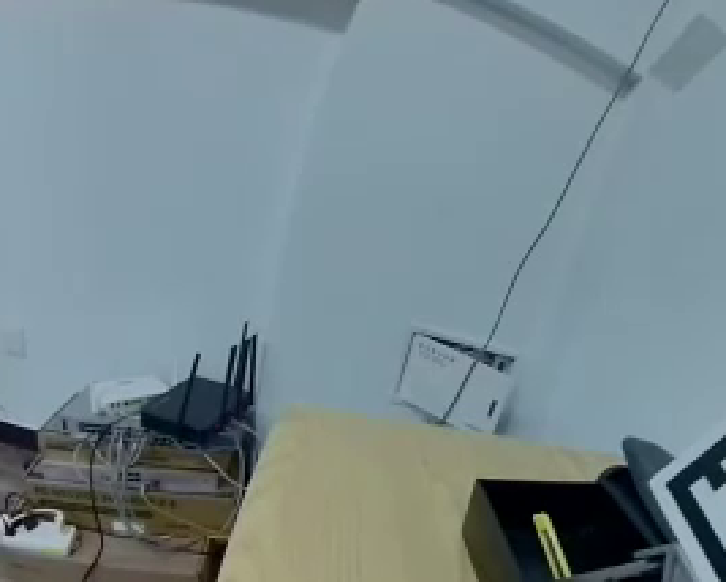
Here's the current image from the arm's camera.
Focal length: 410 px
the surface at x=458, y=542 distance from lens: 29.6 cm
viewer distance to the surface at x=520, y=477: 40.3 cm
viewer distance to the surface at x=667, y=194: 72.1 cm
more distant: the surface at x=607, y=224 or the surface at x=566, y=548: The surface at x=607, y=224
the surface at x=507, y=316 depth (from camera): 102.9 cm
the surface at x=384, y=534 range from camera: 29.8 cm
